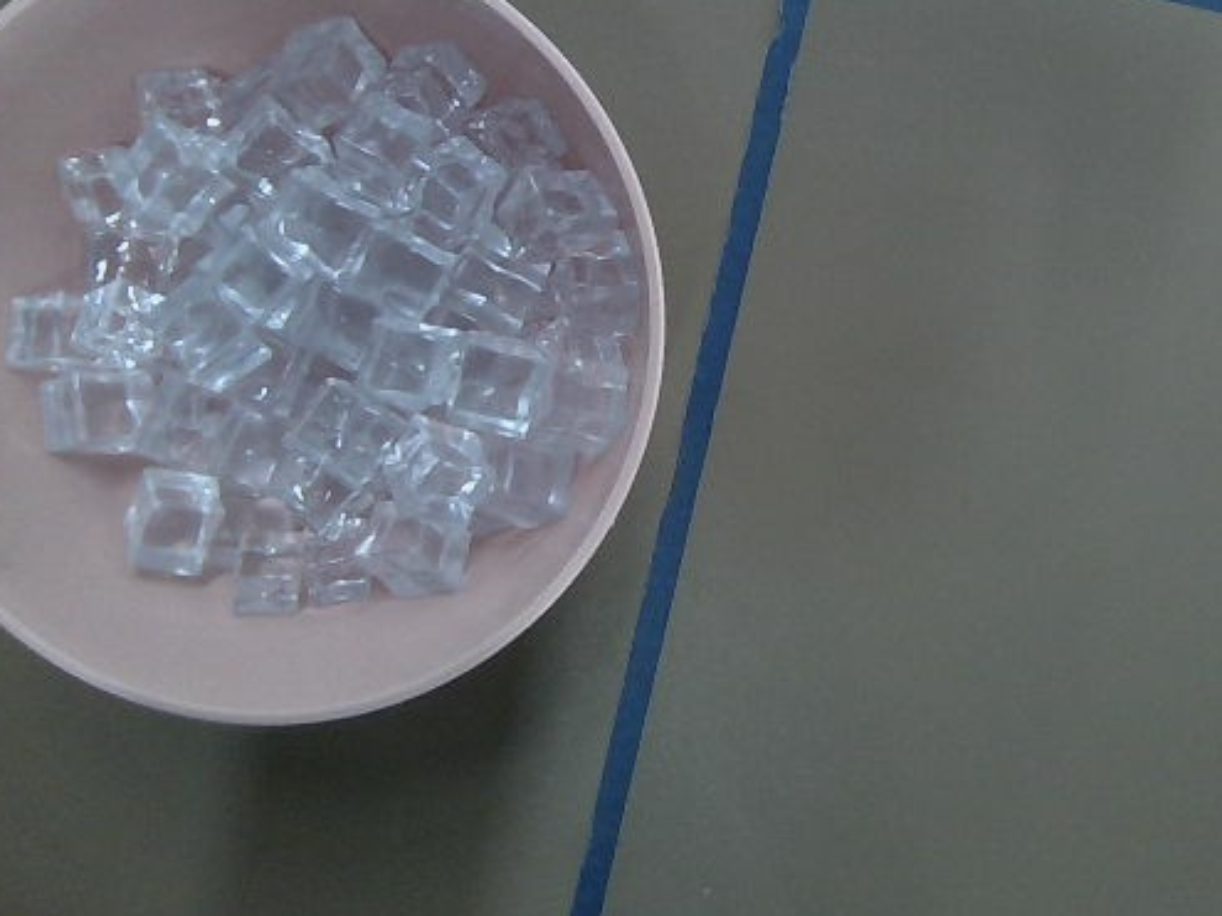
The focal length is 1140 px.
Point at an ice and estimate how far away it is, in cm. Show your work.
Location: (176, 512)
Opposite edges: (163, 572), (183, 473)
Span in pixels = √((183 - 163)² + (572 - 473)²) = 101 px
Actual span ≈ 2.9 cm
Depth = focal length · actual span / span in pixels = 1140 · 2.9 / 101 = 32.7 cm
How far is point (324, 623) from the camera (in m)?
0.332
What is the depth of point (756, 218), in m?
0.380
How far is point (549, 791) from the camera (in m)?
0.385
